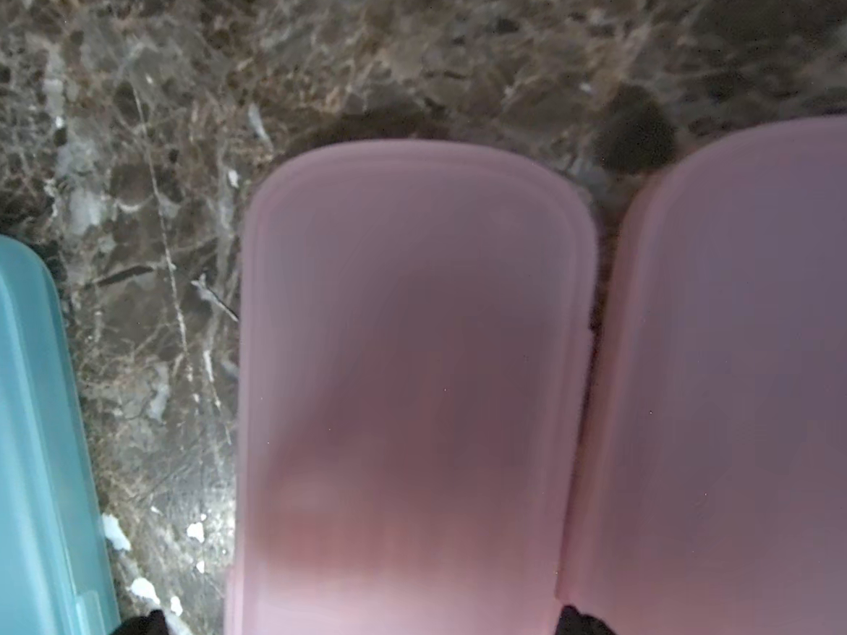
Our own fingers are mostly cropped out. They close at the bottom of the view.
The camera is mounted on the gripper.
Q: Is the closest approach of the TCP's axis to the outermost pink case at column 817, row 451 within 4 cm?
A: No.
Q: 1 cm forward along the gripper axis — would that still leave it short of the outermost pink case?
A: Yes.
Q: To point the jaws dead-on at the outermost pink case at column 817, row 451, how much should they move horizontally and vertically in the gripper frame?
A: 9.9 cm right, 2.4 cm up.
